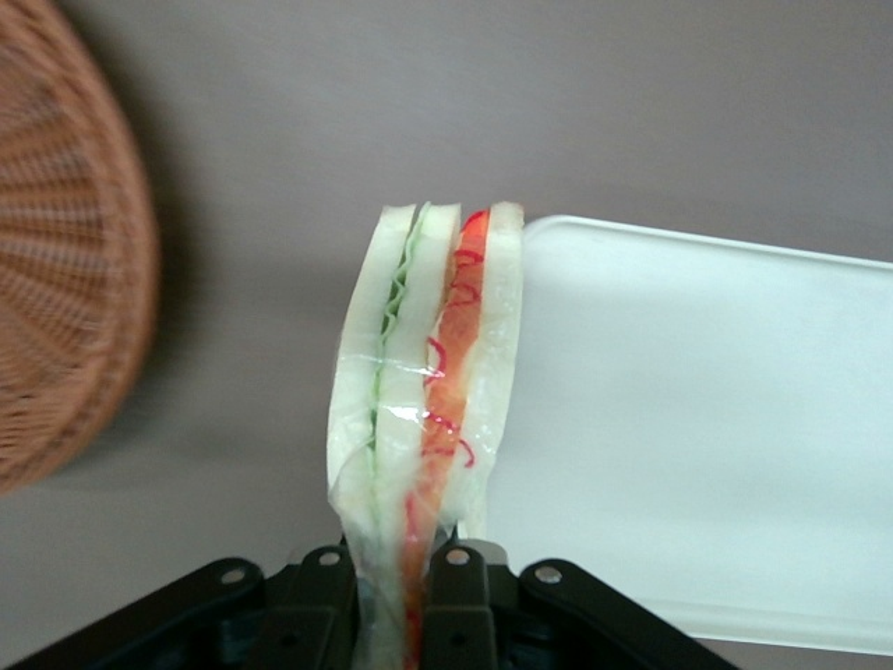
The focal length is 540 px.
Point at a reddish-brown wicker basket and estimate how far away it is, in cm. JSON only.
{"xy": [63, 251], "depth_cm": 28.3}
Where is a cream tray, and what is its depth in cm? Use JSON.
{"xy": [698, 418], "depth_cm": 33.3}
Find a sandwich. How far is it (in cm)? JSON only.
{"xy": [426, 377], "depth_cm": 14.1}
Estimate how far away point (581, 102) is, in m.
0.283
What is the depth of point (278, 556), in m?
0.357
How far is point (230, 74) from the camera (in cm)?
27.5
